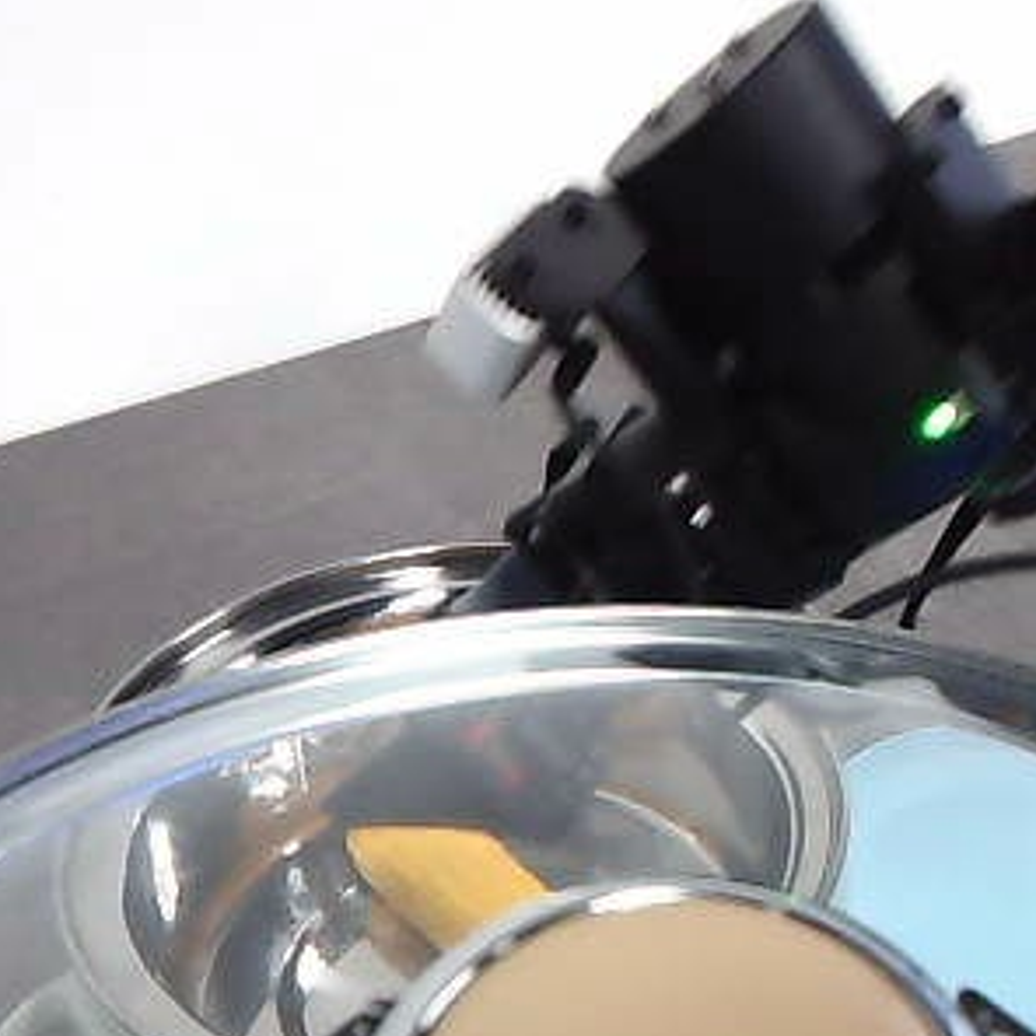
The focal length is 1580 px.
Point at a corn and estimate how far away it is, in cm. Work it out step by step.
Location: (446, 883)
Endpoints: (392, 917), (479, 831)
Size in pixels = √((479 − 392)² + (917 − 831)²) = 122 px
Actual size ≈ 1.5 cm
Depth = focal length × actual size / size in pixels = 1580 × 1.5 / 122 = 19.4 cm
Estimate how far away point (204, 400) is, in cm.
88.7
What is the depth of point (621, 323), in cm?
35.0
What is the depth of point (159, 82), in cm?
79.7
